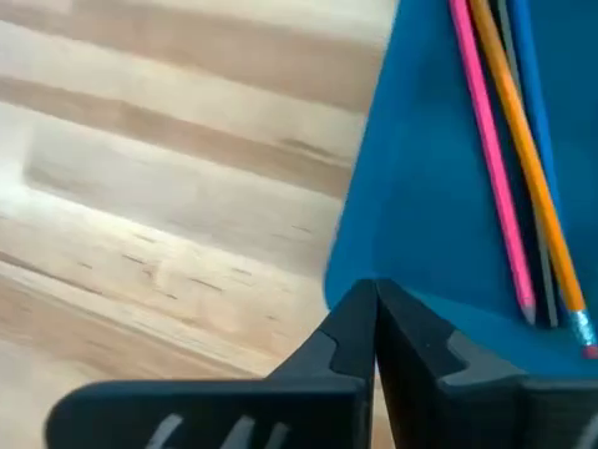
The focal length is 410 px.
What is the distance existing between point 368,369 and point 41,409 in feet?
0.861

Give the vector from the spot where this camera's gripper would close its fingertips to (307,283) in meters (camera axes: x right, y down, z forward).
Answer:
(-0.017, 0.012, 0.104)

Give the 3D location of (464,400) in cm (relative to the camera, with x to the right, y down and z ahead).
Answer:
(2.0, 2.2, 4.8)

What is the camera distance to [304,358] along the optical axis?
0.209ft

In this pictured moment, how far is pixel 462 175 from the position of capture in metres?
0.192

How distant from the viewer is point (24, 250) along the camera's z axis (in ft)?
0.826

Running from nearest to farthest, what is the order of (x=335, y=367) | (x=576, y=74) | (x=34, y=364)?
(x=335, y=367) → (x=576, y=74) → (x=34, y=364)

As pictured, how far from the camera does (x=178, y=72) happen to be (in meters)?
0.227

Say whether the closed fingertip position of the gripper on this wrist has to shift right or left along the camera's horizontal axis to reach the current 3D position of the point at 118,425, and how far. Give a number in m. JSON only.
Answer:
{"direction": "left", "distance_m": 0.038}

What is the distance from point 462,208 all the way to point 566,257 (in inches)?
2.03

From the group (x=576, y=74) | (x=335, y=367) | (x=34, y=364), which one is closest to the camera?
(x=335, y=367)

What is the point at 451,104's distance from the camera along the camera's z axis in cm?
19.3

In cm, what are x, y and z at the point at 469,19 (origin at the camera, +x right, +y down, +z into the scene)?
(8.2, -9.9, 18.6)

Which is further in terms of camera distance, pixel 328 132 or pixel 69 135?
pixel 69 135

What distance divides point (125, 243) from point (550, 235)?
22.1cm

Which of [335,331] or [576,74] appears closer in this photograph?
[335,331]

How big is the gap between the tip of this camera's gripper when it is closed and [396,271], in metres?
0.097

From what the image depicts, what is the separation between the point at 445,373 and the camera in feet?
0.190

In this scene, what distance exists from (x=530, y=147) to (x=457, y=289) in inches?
2.97

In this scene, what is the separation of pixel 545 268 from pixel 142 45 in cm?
24.1

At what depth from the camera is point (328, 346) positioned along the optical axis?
6.7cm

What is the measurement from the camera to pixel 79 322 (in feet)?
0.799

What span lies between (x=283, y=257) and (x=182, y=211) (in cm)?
6.2

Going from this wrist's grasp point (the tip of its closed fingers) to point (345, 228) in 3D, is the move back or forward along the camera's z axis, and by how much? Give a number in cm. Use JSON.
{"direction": "forward", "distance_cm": 9.8}

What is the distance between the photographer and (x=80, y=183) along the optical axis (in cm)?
24.2

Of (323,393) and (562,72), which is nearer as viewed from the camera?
(323,393)

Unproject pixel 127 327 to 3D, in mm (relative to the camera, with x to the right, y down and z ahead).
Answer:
(-95, 58, 236)
